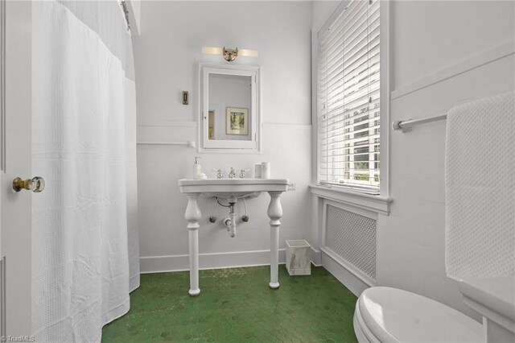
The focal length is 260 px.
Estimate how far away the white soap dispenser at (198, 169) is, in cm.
206.4
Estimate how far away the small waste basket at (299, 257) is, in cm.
206.6
